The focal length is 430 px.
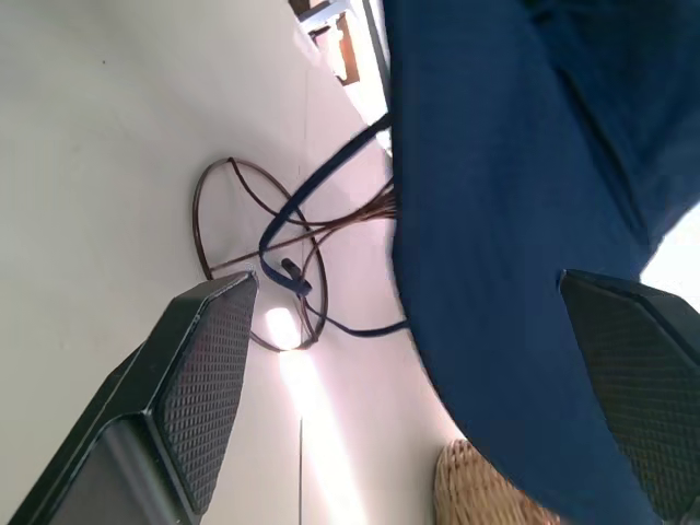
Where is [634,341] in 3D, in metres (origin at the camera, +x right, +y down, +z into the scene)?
(0.052, 0.014, 0.076)

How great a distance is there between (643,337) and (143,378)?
0.266 ft

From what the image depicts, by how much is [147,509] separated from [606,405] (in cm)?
8.5

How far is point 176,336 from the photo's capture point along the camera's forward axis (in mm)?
68

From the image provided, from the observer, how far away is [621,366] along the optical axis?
0.261 ft

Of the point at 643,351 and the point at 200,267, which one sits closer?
the point at 643,351

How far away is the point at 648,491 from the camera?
0.245ft

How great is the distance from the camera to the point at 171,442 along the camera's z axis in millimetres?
61

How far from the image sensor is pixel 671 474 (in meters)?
0.07

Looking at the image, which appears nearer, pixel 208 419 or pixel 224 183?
pixel 208 419

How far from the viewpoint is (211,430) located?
7.4cm

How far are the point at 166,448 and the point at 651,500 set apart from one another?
81 millimetres

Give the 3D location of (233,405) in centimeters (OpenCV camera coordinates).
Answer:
(-2.2, 2.9, 8.6)

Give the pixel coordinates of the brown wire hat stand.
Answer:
(243, 260)

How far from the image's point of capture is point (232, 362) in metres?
0.09

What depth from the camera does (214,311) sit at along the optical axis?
0.252ft

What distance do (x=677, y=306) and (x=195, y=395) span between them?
0.269 feet

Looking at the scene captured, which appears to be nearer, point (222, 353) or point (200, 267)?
point (222, 353)
